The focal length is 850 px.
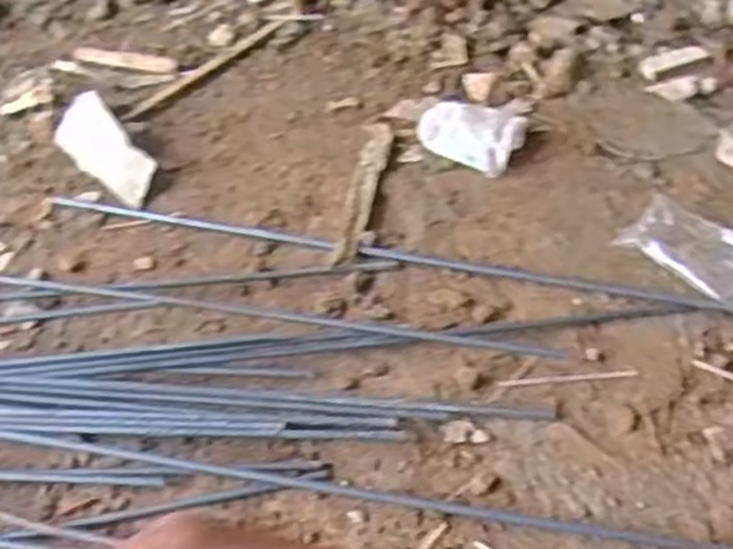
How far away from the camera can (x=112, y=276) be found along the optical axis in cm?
76.9

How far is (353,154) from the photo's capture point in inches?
33.41

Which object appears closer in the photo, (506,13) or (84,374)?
(84,374)

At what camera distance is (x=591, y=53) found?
2.963 feet

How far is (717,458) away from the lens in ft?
1.982

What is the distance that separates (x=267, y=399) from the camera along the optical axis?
0.662m

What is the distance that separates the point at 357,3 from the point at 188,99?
9.18 inches

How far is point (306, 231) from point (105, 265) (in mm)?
187

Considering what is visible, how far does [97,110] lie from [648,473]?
64.6 cm

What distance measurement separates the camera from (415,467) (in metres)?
0.625

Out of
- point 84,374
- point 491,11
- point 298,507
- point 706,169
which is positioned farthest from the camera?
point 491,11

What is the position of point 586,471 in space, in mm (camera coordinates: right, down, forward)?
(158, 141, 611)

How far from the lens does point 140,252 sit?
2.585 feet

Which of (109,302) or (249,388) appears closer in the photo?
(249,388)

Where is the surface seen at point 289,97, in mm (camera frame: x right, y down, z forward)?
(-82, -190, 917)

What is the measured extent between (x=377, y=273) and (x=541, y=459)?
0.217m

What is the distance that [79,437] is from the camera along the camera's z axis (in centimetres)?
65.8

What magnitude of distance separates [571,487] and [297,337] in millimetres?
248

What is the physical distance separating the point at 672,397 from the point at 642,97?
0.342m

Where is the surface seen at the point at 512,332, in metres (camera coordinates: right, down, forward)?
(0.120, 0.047, 0.696)

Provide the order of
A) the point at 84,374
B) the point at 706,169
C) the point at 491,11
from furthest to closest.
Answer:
1. the point at 491,11
2. the point at 706,169
3. the point at 84,374

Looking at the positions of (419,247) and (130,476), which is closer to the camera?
(130,476)

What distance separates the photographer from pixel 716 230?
719mm
